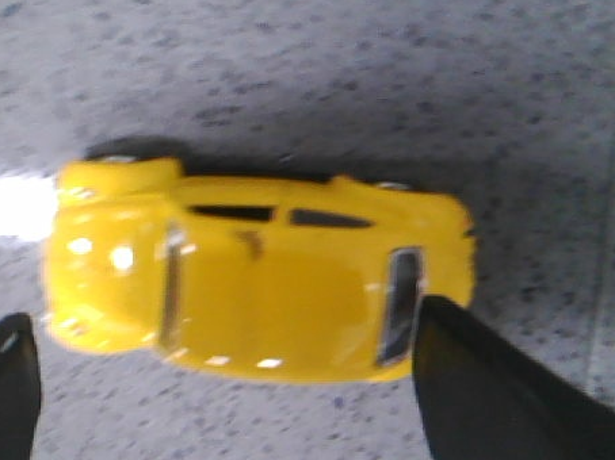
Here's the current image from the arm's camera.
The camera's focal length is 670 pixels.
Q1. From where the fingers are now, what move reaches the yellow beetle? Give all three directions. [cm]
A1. Right by 0.2 centimetres / up by 0.1 centimetres / forward by 2.6 centimetres

